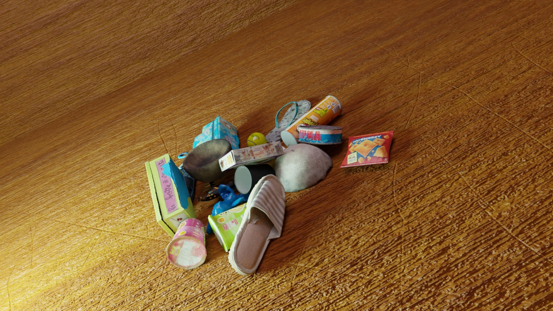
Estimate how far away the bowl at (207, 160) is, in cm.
124.4
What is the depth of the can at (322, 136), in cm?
117.3
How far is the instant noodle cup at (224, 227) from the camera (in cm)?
99.3
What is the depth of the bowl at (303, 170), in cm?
112.9
